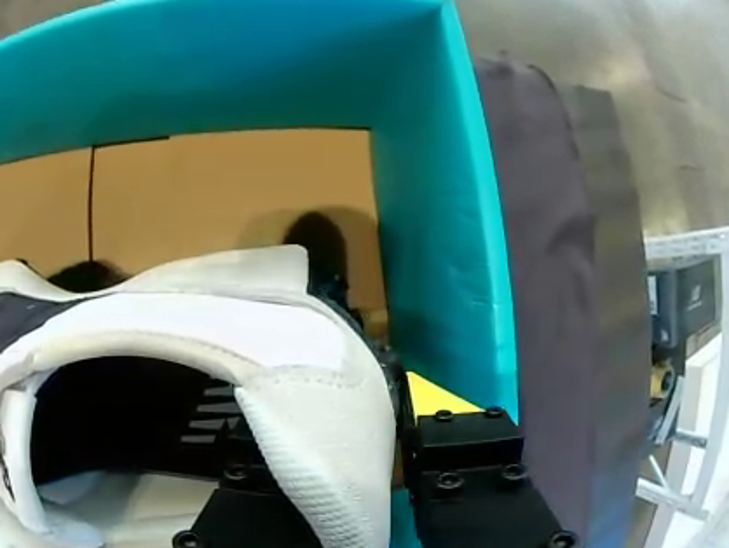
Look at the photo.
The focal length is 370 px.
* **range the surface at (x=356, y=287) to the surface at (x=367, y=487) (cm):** 19
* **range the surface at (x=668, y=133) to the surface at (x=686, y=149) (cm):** 23
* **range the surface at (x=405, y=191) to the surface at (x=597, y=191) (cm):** 25
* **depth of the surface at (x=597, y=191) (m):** 0.31
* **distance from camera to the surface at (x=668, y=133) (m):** 1.47
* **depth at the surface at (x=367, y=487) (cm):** 7
